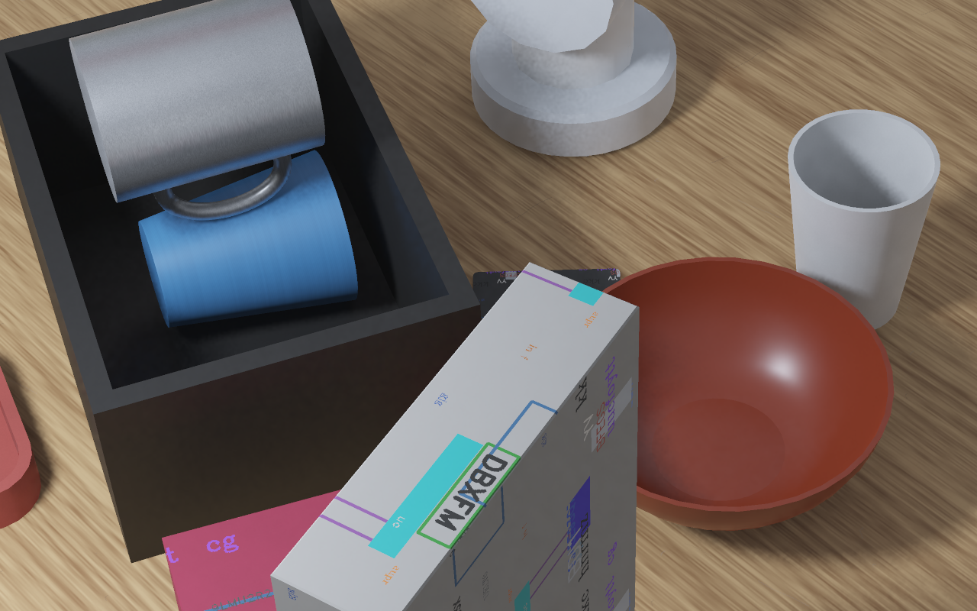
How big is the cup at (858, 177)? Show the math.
Actual span ≈ 10.0 cm
Edge pixels: (825, 285), (879, 111)
Span in the image = √((879 − 825)² + (285 − 111)²) = 182 px
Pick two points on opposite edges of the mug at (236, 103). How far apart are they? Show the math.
Actual span ≈ 11.6 cm
Edge pixels: (96, 141), (316, 83)
Span in the image = √((316 − 96)² + (141 − 83)²) = 228 px
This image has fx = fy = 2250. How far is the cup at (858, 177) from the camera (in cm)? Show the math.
Depth = focal length × actual span / span in the image = 2250 × 10.0 / 182 = 123.6 cm
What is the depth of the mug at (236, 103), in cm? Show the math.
Depth = focal length × actual span / span in the image = 2250 × 11.6 / 228 = 114.5 cm
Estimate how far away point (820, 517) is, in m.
1.186
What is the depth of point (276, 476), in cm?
117.5
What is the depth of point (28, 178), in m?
1.214
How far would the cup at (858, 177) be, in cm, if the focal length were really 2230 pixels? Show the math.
Depth = focal length × actual span / span in the image = 2230 × 10.0 / 182 = 122.5 cm
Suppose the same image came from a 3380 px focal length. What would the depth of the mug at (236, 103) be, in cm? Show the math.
Depth = focal length × actual span / span in the image = 3380 × 11.6 / 228 = 172.0 cm
